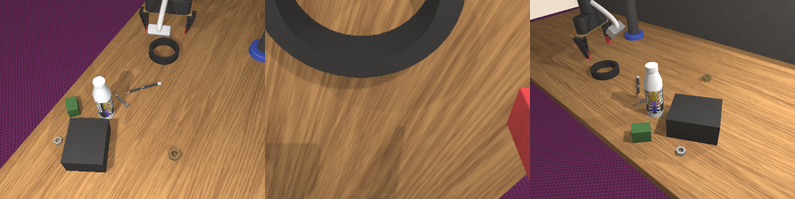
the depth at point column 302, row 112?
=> 238 mm.
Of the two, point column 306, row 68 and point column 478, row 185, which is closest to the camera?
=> Point column 306, row 68.
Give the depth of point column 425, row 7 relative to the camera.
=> 173 mm.
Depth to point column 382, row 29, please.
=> 189 mm.
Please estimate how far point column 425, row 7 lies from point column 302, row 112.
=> 120 mm.
